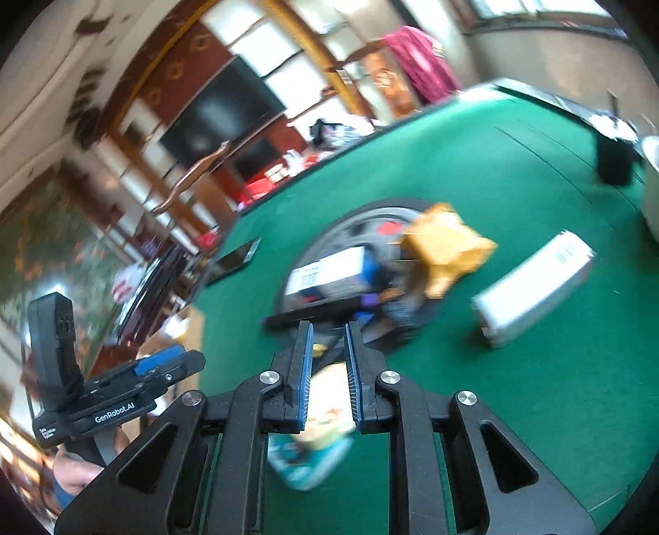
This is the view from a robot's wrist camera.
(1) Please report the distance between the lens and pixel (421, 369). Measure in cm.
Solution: It's about 15.8 centimeters away.
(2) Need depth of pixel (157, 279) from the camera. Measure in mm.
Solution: About 1516 millimeters.
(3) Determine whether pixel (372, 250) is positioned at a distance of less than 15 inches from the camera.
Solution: Yes.
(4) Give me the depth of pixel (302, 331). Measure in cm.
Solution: The camera is 10.8 centimeters from pixel (302, 331).
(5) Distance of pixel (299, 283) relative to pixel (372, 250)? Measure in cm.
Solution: Around 9.0 centimeters, point to point.
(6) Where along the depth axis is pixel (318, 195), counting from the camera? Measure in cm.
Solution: It's about 47.8 centimeters away.
